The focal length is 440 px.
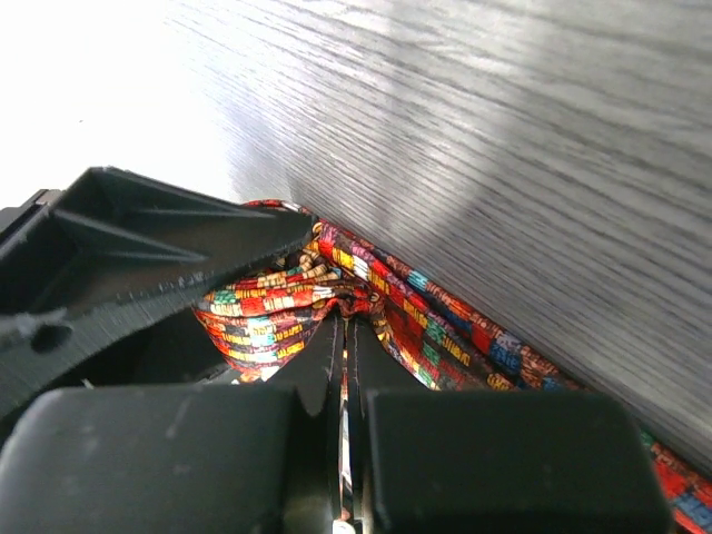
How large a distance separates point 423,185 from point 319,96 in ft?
0.11

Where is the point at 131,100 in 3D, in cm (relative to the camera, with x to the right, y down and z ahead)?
(-14.9, -10.9, 28.4)

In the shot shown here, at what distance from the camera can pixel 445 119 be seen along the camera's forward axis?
0.08 m

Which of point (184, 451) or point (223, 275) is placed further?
point (223, 275)

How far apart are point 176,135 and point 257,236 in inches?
5.39

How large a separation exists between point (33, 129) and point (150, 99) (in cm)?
56.1

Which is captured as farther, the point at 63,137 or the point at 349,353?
the point at 63,137

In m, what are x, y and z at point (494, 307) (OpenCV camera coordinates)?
(0.031, 0.009, 0.099)

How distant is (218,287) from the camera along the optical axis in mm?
137

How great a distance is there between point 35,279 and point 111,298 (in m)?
0.03

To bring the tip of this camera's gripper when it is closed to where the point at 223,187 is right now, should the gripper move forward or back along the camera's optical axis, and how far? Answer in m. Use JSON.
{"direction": "forward", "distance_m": 0.082}

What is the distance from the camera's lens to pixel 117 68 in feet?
0.85

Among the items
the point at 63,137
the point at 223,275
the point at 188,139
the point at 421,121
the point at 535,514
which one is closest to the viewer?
the point at 535,514

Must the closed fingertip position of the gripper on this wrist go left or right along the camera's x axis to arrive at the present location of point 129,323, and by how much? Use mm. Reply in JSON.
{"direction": "left", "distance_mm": 64}

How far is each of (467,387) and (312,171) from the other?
0.248 ft

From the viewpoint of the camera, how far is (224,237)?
145 millimetres

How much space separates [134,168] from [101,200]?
429 mm

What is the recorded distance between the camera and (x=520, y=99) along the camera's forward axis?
0.06 metres

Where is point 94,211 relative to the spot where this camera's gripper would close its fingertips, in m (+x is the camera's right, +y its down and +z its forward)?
(-0.089, -0.037, 0.001)

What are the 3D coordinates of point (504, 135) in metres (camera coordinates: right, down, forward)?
(0.023, -0.021, 0.068)

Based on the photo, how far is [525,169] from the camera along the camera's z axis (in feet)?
0.23

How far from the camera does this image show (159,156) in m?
0.33

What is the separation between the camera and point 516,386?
0.323 feet

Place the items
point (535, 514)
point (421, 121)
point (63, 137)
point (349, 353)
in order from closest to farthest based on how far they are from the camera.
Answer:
point (535, 514)
point (421, 121)
point (349, 353)
point (63, 137)

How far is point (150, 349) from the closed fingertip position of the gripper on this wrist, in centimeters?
7.5

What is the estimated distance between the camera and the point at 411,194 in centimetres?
9.8

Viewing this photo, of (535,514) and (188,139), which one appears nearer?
(535,514)
